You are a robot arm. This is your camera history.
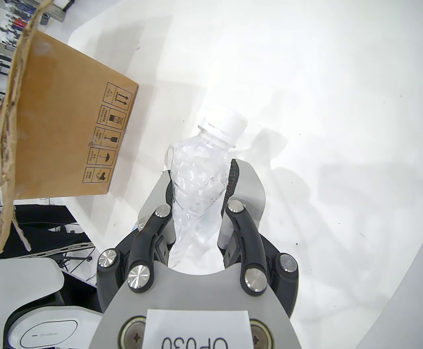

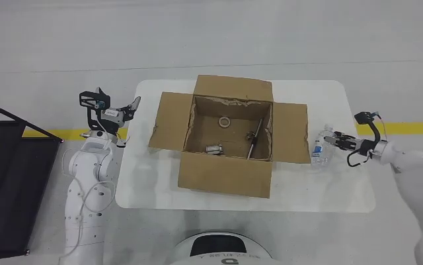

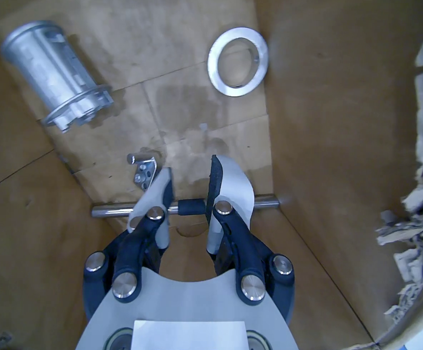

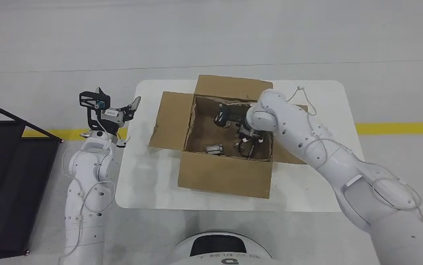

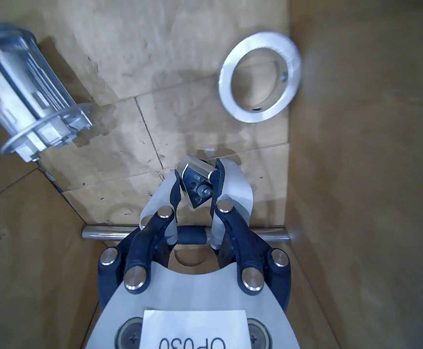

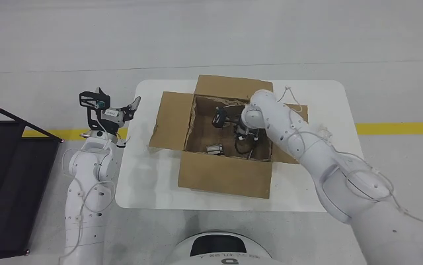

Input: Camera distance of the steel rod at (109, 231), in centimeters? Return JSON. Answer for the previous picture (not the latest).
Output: {"value_cm": 72.6}
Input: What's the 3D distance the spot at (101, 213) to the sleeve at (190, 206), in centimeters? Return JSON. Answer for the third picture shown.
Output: {"value_cm": 10.7}
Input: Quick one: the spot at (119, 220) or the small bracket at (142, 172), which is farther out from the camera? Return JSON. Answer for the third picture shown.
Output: {"value": "spot at (119, 220)"}
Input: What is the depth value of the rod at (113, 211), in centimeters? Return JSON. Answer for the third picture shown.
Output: {"value_cm": 20.0}
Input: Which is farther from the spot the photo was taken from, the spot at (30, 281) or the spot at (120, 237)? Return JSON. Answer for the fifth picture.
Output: {"value": "spot at (120, 237)"}
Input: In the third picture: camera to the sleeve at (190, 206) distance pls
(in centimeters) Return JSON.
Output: {"value_cm": 20.9}
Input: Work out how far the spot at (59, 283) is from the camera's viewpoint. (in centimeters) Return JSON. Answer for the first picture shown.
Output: {"value_cm": 45.0}
